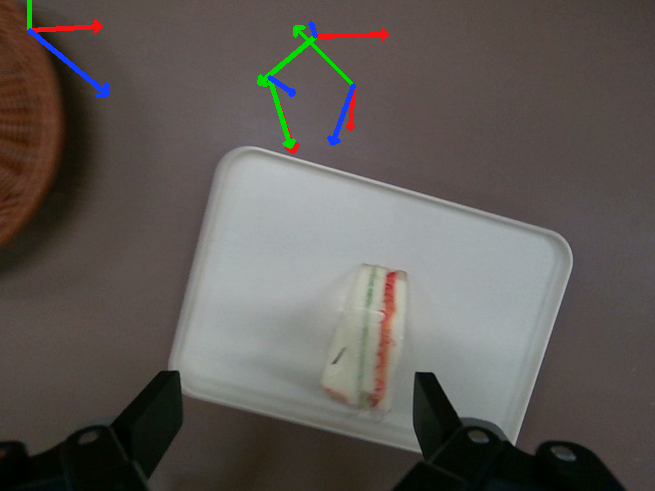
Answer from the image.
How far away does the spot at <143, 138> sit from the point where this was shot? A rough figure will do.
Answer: It's about 0.40 m away.
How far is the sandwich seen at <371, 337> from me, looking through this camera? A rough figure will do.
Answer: Estimated at 0.38 m.
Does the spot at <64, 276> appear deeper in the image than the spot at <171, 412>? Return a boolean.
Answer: True
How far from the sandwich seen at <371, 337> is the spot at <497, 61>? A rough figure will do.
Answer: The distance is about 0.31 m.
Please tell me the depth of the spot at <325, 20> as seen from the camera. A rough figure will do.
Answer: Its depth is about 0.40 m.
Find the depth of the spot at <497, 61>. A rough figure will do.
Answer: I'd estimate 0.40 m.
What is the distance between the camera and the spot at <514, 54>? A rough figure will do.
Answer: 0.40 m from the camera.
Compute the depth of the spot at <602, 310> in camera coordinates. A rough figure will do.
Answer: The camera is 0.43 m from the spot at <602, 310>.
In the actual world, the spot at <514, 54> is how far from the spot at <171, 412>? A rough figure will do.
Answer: About 0.44 m.
